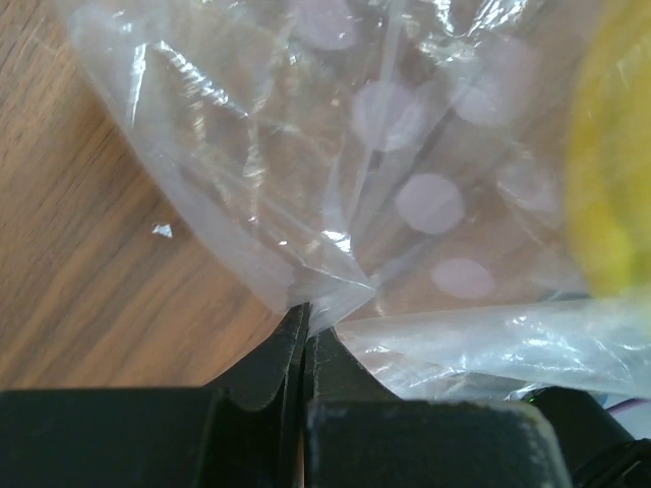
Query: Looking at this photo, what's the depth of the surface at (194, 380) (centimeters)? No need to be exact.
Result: I'd estimate 21 cm.
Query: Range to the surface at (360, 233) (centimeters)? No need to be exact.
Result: Looks like 20 cm.
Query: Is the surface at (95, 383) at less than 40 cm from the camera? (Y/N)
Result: Y
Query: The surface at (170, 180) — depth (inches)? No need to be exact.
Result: Maybe 6 in.
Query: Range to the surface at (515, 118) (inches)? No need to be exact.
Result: 7 in.
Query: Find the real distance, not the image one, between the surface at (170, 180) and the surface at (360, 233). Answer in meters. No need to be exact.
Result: About 0.09 m.
